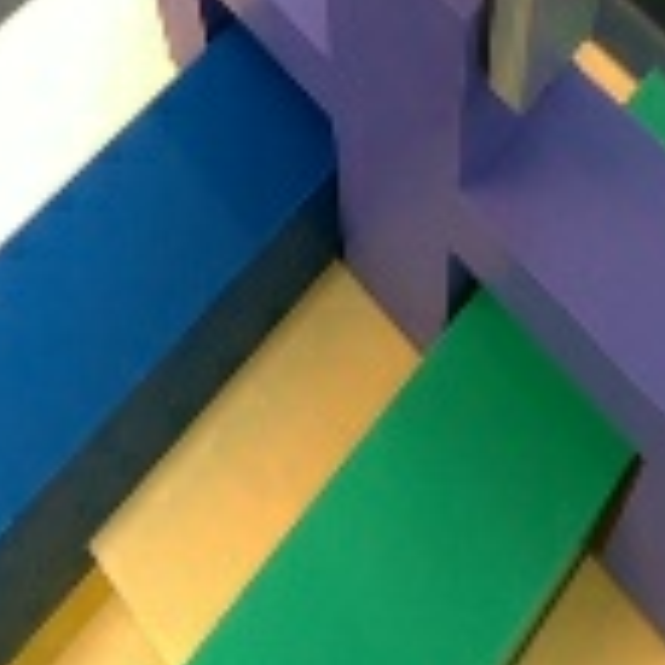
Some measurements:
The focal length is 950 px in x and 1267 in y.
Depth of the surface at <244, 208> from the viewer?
About 0.191 metres
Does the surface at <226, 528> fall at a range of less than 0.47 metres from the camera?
Yes
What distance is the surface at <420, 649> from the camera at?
About 0.161 metres
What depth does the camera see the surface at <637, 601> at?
About 0.187 metres
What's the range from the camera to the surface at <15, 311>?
About 0.184 metres
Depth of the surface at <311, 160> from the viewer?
About 0.194 metres
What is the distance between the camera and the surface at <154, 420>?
About 0.191 metres
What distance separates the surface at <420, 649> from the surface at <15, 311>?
About 0.089 metres
